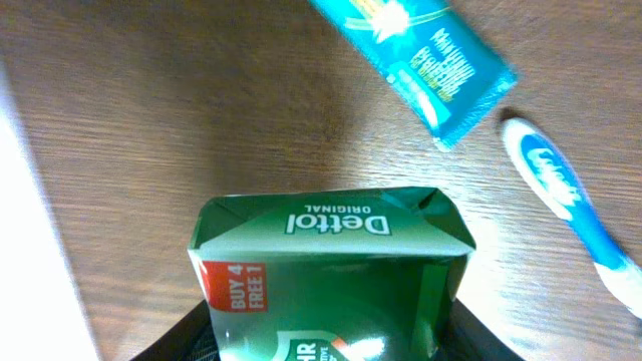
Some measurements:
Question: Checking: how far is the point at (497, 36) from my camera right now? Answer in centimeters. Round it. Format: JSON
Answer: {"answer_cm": 11}

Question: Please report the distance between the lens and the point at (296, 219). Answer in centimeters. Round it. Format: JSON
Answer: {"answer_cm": 7}

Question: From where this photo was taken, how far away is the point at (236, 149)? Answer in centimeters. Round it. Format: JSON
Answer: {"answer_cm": 13}

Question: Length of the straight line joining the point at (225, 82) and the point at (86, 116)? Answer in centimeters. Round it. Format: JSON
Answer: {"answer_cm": 6}

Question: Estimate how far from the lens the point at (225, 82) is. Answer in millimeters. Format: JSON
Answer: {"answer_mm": 118}

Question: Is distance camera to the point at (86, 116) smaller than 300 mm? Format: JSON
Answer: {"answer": true}

